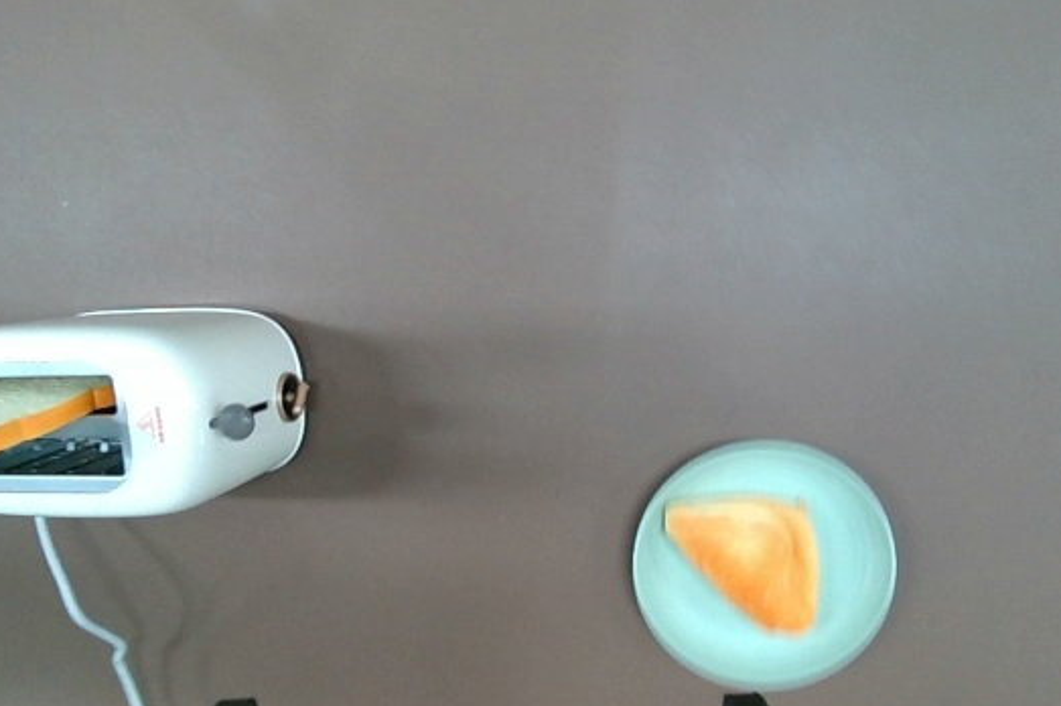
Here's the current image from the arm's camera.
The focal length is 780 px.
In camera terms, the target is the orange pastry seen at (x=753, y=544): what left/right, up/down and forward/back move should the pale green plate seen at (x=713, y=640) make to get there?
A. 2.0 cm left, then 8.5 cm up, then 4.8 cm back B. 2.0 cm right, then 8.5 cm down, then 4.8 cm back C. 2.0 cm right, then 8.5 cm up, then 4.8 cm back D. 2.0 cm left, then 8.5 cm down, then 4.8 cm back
C
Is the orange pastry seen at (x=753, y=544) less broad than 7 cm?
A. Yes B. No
B
